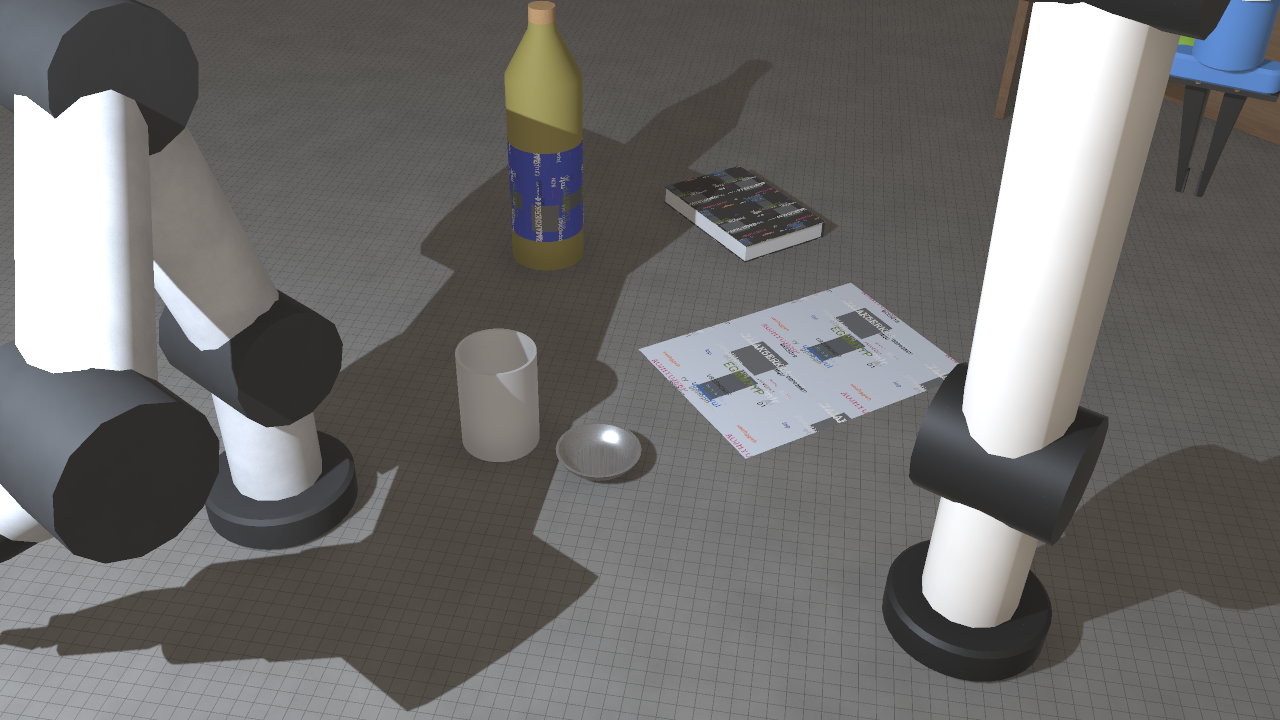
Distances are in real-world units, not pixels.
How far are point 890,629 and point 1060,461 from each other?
231mm

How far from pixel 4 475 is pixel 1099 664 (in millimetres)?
802

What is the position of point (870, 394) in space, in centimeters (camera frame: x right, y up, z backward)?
(24.3, -3.6, -121.7)

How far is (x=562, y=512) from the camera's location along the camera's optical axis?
106.1cm

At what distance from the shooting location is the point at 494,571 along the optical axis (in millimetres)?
999

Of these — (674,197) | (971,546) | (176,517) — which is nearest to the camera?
(176,517)

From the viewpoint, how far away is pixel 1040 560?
1.025 m

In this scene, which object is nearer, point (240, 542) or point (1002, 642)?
point (1002, 642)

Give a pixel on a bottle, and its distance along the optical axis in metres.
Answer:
(545, 146), 1.308 metres

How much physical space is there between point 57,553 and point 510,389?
41.7 centimetres

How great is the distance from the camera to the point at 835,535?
1.045 metres

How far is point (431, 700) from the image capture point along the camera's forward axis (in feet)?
2.913

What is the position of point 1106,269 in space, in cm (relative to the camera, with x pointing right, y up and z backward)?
(28.4, 5.5, -70.3)

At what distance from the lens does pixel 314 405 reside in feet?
3.182

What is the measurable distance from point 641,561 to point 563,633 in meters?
0.105

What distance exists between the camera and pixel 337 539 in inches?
40.38

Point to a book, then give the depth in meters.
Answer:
(743, 213), 1.485 meters

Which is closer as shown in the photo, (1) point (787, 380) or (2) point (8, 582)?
(2) point (8, 582)

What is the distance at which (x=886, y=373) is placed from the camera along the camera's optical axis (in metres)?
1.248
